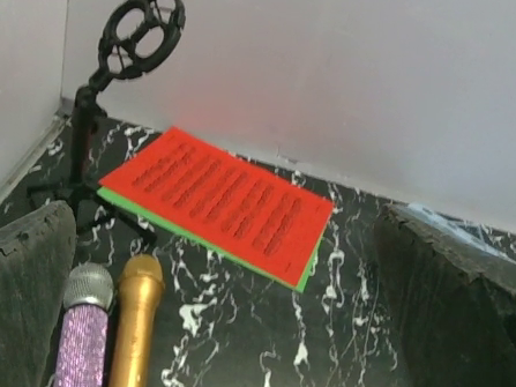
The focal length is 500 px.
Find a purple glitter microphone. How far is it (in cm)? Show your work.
Position in the image: (88, 295)
Endpoints: (60, 344), (104, 349)
Size in pixels = sqrt((104 - 60)^2 + (349 - 344)^2) = 44 px
Physical size ≈ 3.9 cm
Distance = focal length * physical size / size in pixels = 500 * 3.9 / 44 = 44.3 cm
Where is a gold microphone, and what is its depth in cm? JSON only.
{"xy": [140, 282], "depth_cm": 50.4}
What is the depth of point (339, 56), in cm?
75.9
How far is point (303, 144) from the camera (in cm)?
83.9
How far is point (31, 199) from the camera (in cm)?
62.5
